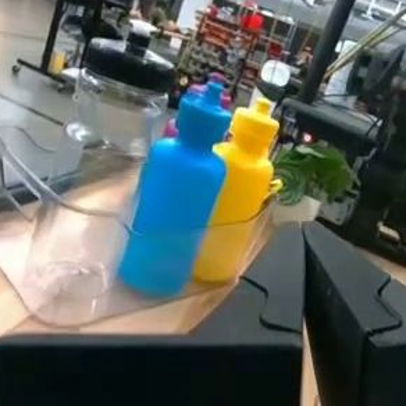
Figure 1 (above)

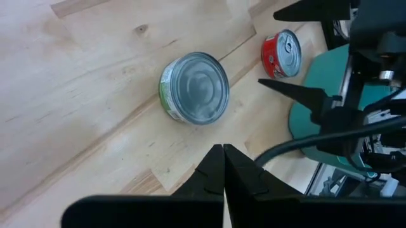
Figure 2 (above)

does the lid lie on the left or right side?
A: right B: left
A
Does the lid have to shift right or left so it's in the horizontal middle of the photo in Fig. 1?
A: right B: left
A
